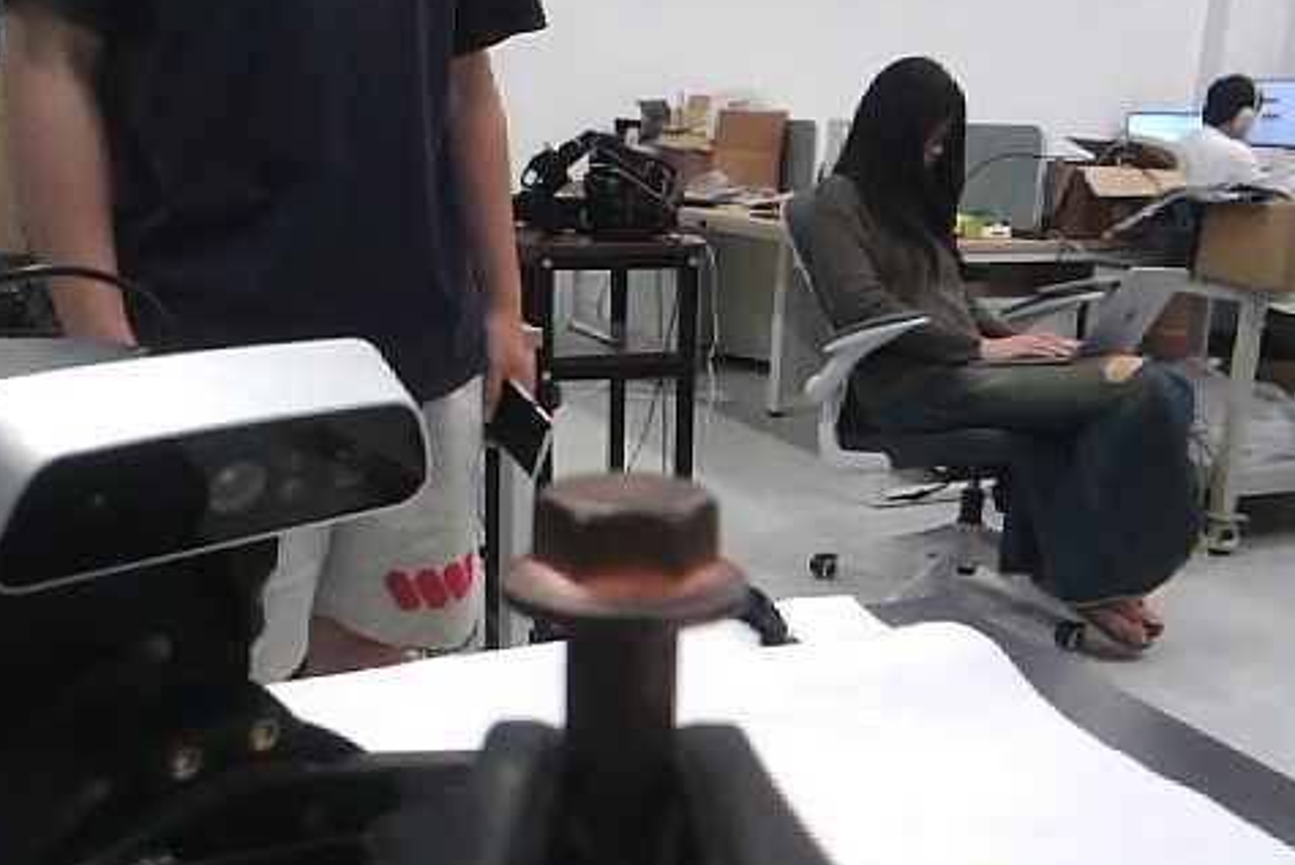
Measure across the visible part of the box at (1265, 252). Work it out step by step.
Physical size ≈ 20.9 cm
Edge pixels: (1265, 203), (1265, 287)
Size in the image = 287 - 203 = 84 px
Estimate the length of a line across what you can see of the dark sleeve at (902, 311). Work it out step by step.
Physical size ≈ 46.0 cm
Edge pixels: (804, 239), (969, 360)
Size in the image = sqrt((969 - 804)^2 + (360 - 239)^2) = 205 px
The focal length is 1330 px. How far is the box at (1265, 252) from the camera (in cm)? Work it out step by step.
Depth = focal length * physical size / size in the image = 1330 * 20.9 / 84 = 330.9 cm
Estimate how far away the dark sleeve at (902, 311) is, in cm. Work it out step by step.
Depth = focal length * physical size / size in the image = 1330 * 46.0 / 205 = 298.4 cm
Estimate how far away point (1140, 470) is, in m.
2.66
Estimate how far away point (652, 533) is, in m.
0.11
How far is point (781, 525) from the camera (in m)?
3.66
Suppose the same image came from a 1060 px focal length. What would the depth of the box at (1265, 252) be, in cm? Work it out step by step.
Depth = focal length * physical size / size in the image = 1060 * 20.9 / 84 = 263.7 cm
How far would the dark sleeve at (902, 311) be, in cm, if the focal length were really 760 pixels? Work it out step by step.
Depth = focal length * physical size / size in the image = 760 * 46.0 / 205 = 170.5 cm
